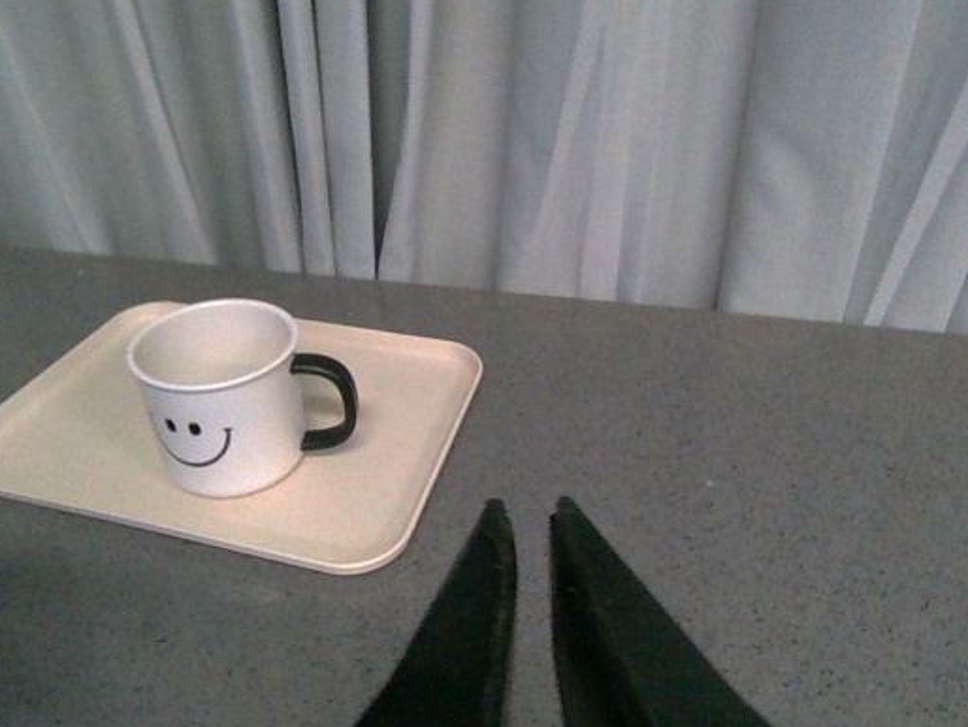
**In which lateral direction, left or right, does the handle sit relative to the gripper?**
Looks like left.

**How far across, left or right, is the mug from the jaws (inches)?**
About 6.6 inches to the left.

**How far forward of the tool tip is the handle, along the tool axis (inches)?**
Roughly 11.5 inches ahead of the tips.

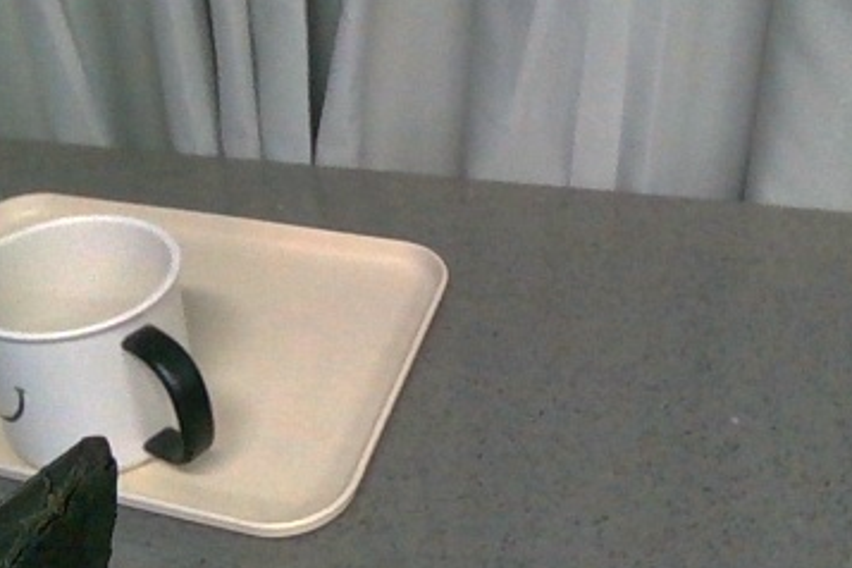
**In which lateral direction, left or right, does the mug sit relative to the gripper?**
Looks like left.

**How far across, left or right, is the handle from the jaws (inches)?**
About 4.7 inches to the left.

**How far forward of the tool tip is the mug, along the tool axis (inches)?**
Roughly 12.2 inches ahead of the tips.

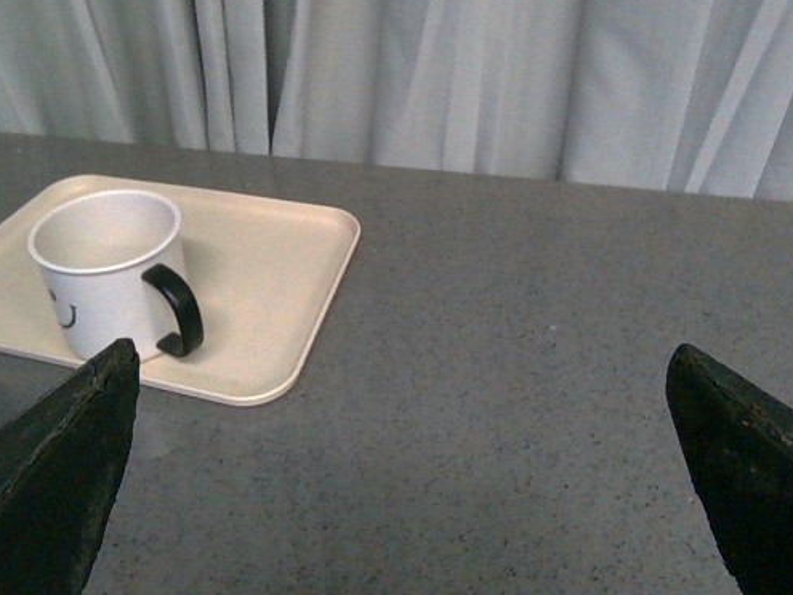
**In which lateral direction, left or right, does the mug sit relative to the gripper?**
Looks like left.

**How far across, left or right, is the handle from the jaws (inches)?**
About 4.8 inches to the left.

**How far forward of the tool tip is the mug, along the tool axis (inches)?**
Roughly 12.2 inches ahead of the tips.

